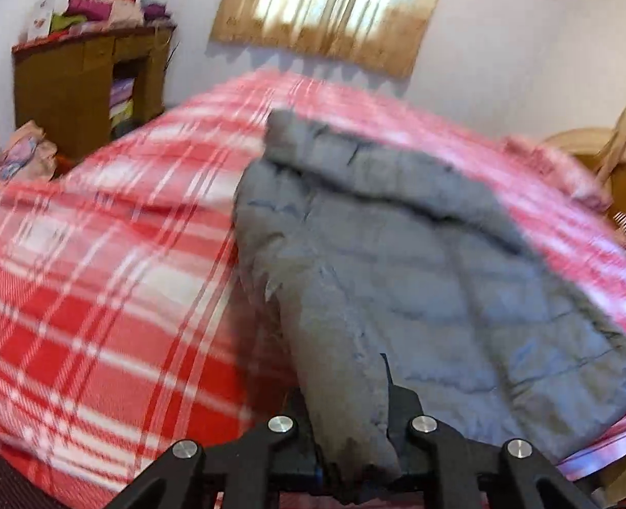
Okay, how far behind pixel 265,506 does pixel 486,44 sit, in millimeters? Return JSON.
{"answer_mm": 1656}
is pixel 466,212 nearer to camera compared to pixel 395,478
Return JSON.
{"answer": false}
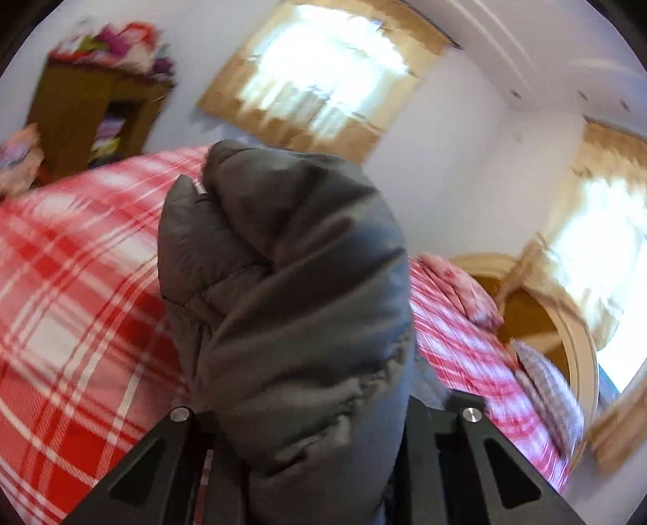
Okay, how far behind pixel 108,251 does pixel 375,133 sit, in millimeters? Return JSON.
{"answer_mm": 1702}
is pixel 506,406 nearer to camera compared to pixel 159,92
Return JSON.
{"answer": true}
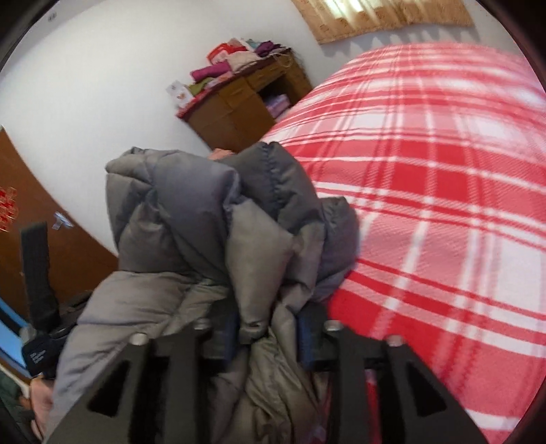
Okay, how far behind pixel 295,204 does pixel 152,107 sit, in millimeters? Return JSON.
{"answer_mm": 1159}
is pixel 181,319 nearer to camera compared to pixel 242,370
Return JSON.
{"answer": false}
